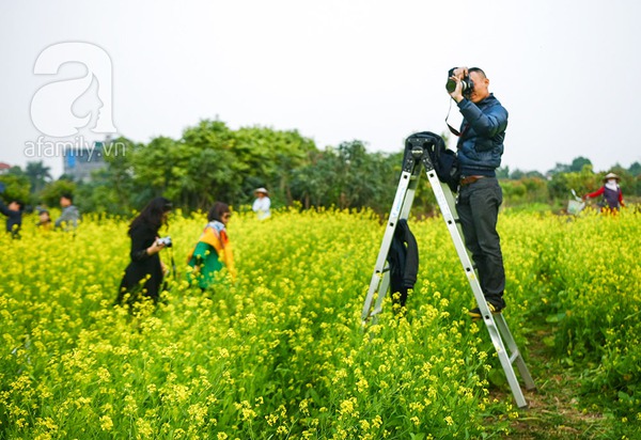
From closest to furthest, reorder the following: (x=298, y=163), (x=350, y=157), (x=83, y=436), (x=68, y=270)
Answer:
(x=83, y=436) < (x=68, y=270) < (x=350, y=157) < (x=298, y=163)

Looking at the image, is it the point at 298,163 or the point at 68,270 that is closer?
the point at 68,270

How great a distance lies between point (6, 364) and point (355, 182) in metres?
13.0

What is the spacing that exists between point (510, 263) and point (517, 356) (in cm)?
188

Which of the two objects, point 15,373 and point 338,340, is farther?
point 338,340

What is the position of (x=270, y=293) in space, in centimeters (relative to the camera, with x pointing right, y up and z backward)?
(-42, -61, -512)

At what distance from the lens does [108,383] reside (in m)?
3.36

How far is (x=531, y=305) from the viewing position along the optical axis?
23.4 feet

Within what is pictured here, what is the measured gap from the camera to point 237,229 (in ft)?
36.4

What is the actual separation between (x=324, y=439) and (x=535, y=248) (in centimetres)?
636

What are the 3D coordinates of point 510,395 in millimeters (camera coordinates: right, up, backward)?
(1494, -1385, -4812)

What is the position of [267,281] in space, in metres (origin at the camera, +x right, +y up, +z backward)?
(-0.59, -0.69, -6.81)

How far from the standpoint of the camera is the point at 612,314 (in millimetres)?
5273

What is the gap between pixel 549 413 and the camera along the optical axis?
4.52m

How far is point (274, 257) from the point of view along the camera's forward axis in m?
8.30

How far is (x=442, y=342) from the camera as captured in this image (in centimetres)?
401

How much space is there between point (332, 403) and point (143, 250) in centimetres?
340

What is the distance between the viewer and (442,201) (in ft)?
14.4

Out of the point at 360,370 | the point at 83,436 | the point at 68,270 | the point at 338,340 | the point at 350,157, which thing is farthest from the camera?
the point at 350,157

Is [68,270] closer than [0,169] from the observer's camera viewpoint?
Yes

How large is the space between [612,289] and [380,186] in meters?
10.8

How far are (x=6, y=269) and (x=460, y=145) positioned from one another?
199 inches

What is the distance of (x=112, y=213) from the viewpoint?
19.0m
